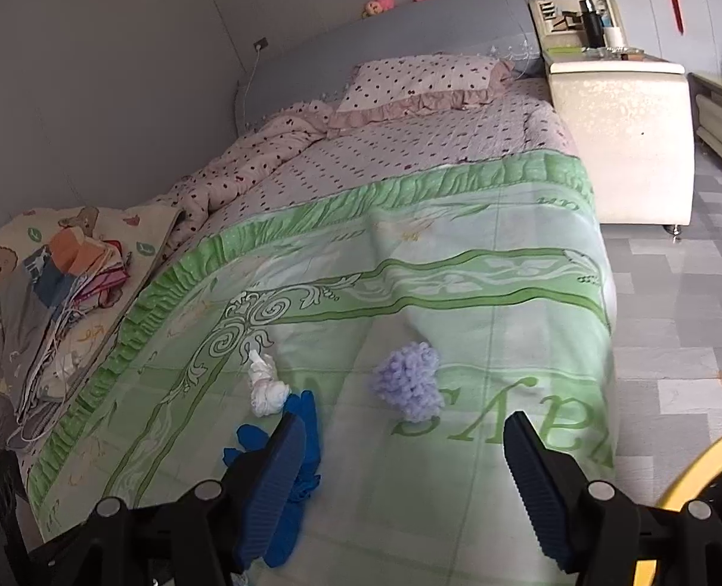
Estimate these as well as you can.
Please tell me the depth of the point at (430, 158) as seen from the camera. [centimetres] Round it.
The point at (430, 158) sits about 85 cm away.

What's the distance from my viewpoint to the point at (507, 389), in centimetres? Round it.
About 27 cm from the camera.

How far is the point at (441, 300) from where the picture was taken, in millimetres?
I'd say 389 mm.

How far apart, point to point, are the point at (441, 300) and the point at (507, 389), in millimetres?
About 141 mm apart.

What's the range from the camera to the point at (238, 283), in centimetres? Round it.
It's about 70 cm away.

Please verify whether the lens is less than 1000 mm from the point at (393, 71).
Nope.

